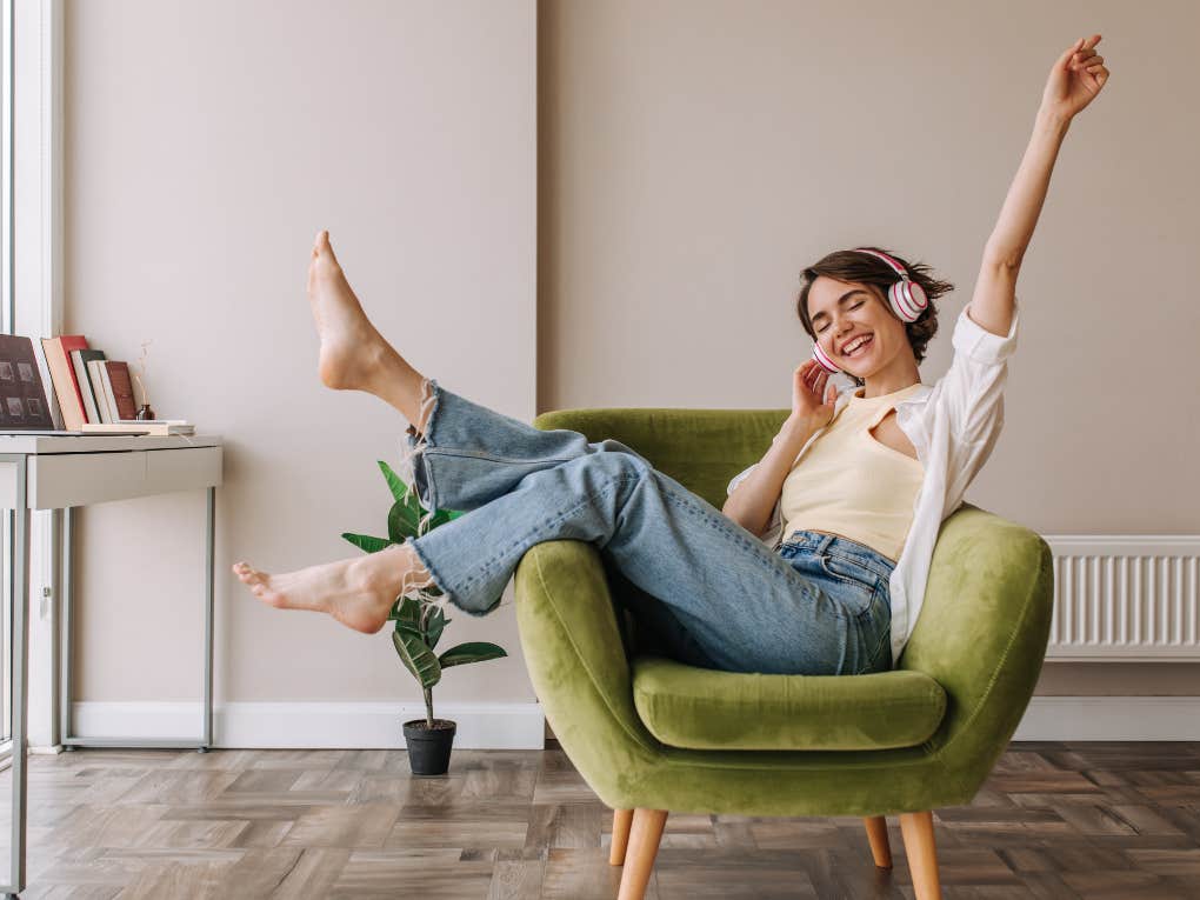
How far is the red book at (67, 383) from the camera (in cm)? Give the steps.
Opposite edges: (64, 335), (66, 430)
Physical size ≈ 21.3 cm
Apparent size = √((66 − 64)² + (430 − 335)²) = 95 px
Focal length ≈ 1150 px
Depth = focal length × physical size ÷ apparent size = 1150 × 21.3 ÷ 95 = 257.8 cm
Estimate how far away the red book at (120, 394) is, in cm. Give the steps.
Opposite edges: (114, 360), (131, 420)
Physical size ≈ 14.8 cm
Apparent size = √((131 − 114)² + (420 − 360)²) = 62 px
Depth = focal length × physical size ÷ apparent size = 1150 × 14.8 ÷ 62 = 274.5 cm
